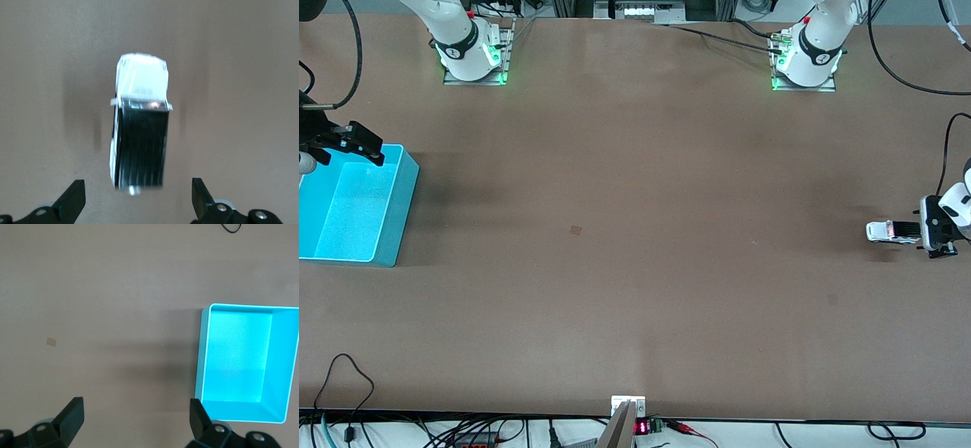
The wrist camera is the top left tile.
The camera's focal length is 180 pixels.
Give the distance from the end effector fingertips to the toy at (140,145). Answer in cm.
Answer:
About 4.8 cm straight-line.
